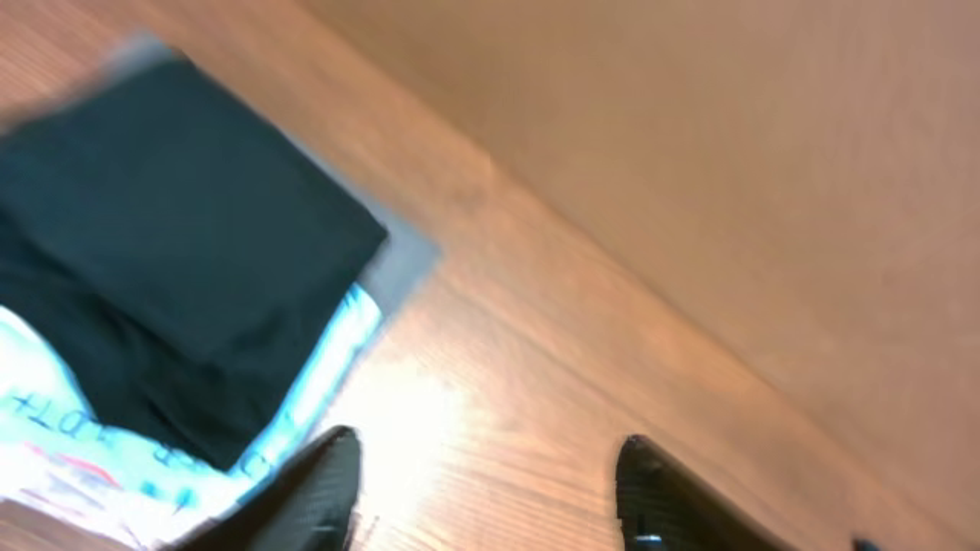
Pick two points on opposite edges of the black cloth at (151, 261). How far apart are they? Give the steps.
True size ≈ 18.6 cm
Edges: (67, 360), (268, 125)
Size in the image = sqrt((268 - 67)^2 + (360 - 125)^2) = 309 px
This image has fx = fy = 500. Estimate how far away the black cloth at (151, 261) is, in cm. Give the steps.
Depth = focal length * true size / size in the image = 500 * 18.6 / 309 = 30.1 cm
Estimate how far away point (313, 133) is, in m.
0.49
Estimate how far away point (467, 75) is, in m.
0.50
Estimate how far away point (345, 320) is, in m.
0.36
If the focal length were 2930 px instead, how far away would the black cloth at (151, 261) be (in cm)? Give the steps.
Depth = focal length * true size / size in the image = 2930 * 18.6 / 309 = 176.4 cm
